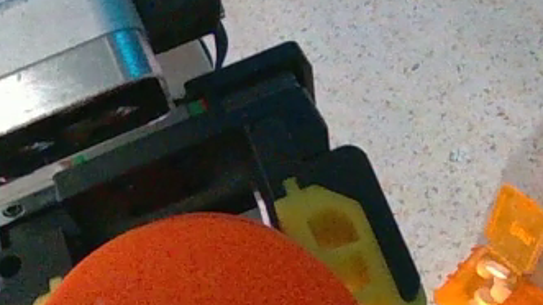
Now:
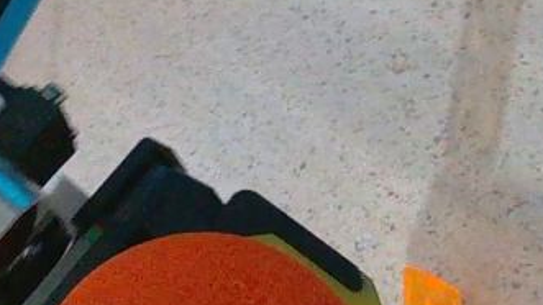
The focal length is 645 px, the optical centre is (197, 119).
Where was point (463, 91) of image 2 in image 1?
out of view
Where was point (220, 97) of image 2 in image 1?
out of view
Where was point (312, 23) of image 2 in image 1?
out of view
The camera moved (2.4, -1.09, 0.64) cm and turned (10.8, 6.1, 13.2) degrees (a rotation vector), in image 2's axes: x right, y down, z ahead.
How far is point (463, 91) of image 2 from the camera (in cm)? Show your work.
In image 1: out of view, so can't triangulate
Estimated depth ~ 35.2 cm
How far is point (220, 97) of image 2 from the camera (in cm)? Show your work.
In image 1: out of view, so can't triangulate
Estimated depth ~ 46.8 cm
